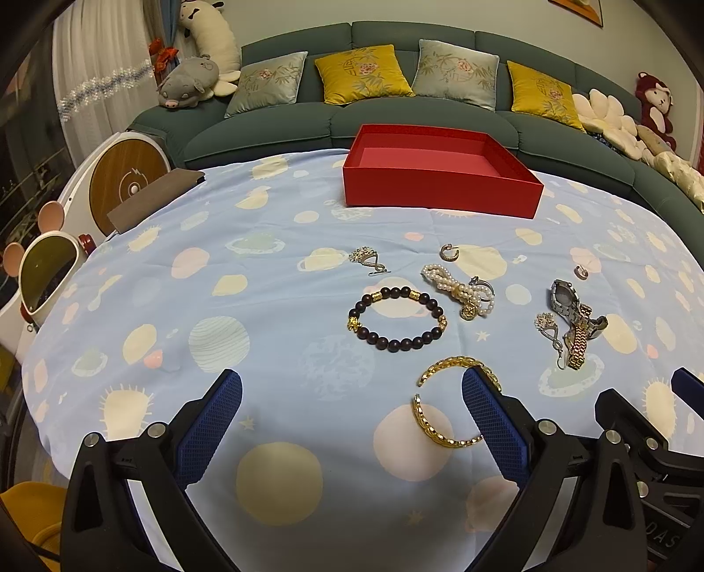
viewer distance to the surface at (203, 234) (centimetres): 29.7
lens-to-surface at (146, 130) distance (centimetres): 81.9
depth reading for the surface at (139, 154) (centimetres): 74.1
farther from camera (the surface at (217, 338) vs the surface at (464, 413)): surface at (217, 338)
camera proximity the surface at (130, 200) vs the surface at (392, 492): surface at (392, 492)
spatial distance the surface at (146, 130) to the surface at (464, 413) (centimetres): 150.1
the surface at (139, 154) to the surface at (203, 234) straight line (centimetres): 95.7
